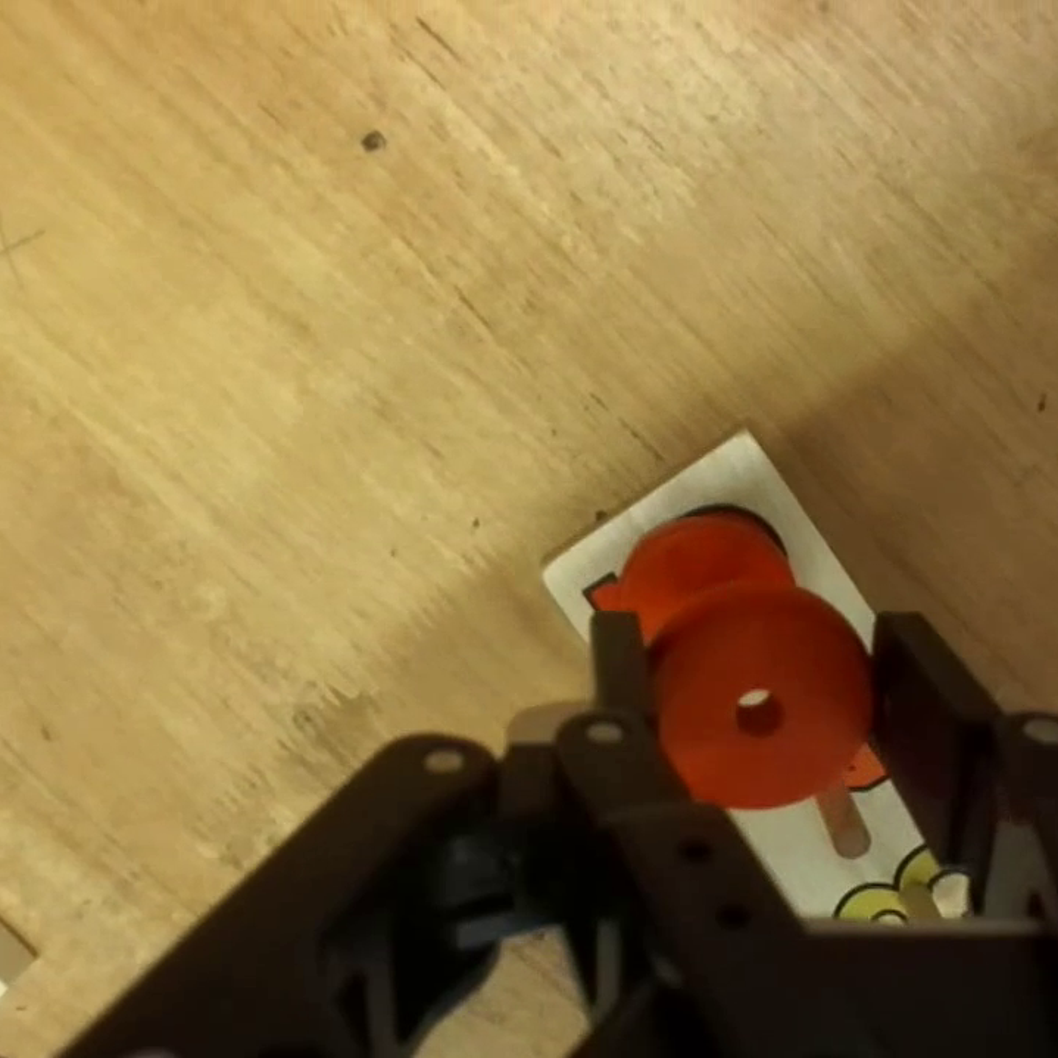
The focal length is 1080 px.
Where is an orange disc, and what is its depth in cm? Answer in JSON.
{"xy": [761, 658], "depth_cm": 15.9}
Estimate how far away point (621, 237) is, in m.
0.22
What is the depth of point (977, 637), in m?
0.24
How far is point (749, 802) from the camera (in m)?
0.16
